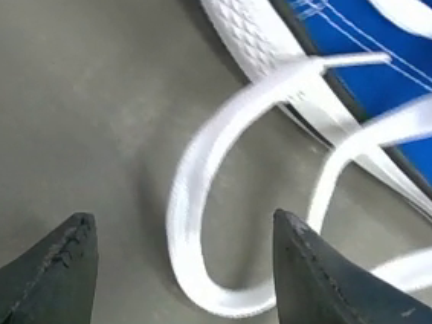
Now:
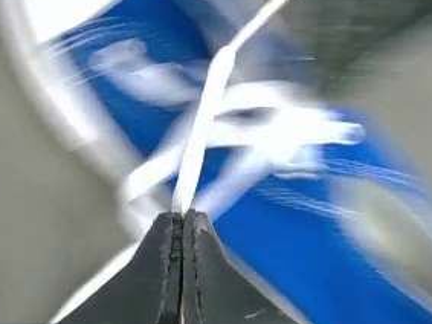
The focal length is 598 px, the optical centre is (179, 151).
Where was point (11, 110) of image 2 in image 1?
[158, 49]
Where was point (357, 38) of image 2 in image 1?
moved
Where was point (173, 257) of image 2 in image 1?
on the gripper
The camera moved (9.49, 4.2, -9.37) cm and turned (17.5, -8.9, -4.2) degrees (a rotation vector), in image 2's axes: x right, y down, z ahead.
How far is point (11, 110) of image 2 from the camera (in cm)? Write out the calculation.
Match in image 1: (158, 49)
Lens distortion: small
Corrected for the turn = (158, 49) rotated by (-17.5, 8.9, 4.2) degrees = (253, 235)
Shift in x = 253 - 11 = 242 px
Pixels from centre = 253 - 179 = 74 px
Depth = (focal length * move right - pixels from centre * move ahead) / shift = (598 * 9.49 - 74 * (-9.37)) / 242 = (5675.02 - (-693.38)) / 242 = 6368.4 / 242 = 26.3 cm
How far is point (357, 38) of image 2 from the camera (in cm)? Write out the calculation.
Match in image 1: it moved, so can't triangulate
Depth ≈ 17.2 cm
